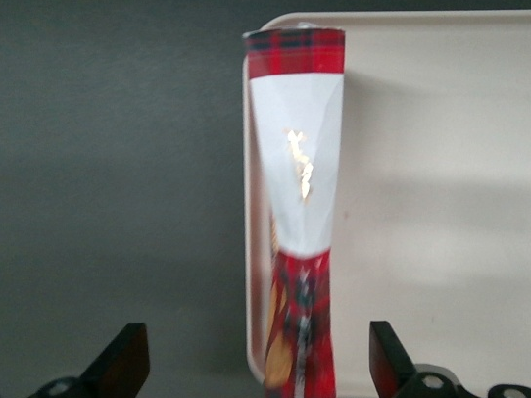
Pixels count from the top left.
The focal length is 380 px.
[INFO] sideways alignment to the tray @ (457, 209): 13.0 centimeters right
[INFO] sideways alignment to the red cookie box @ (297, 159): 1.8 centimeters right
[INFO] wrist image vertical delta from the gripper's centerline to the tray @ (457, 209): 3.3 centimeters up
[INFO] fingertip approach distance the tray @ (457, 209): 10.0 centimeters
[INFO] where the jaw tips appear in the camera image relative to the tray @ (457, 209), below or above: below
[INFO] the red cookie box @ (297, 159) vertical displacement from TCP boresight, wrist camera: 7.1 centimeters up
